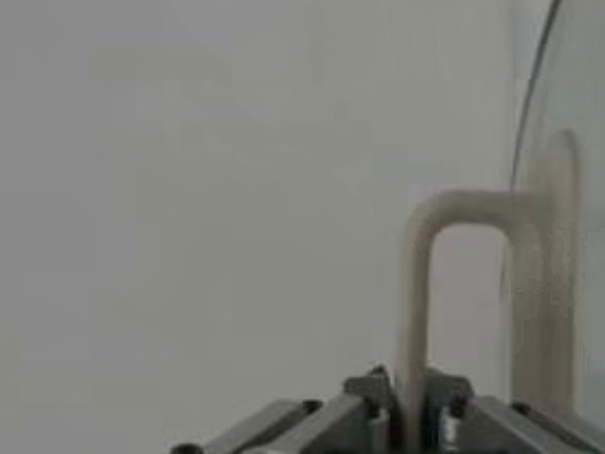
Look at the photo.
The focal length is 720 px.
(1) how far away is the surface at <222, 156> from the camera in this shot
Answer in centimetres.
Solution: 51.9 cm
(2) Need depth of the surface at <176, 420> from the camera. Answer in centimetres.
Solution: 54.0 cm
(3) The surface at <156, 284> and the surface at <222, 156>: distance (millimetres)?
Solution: 103 mm
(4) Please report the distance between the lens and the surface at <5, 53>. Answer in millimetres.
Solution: 520 mm
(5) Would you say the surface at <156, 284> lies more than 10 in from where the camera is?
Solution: yep
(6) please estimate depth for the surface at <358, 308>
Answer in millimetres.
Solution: 524 mm
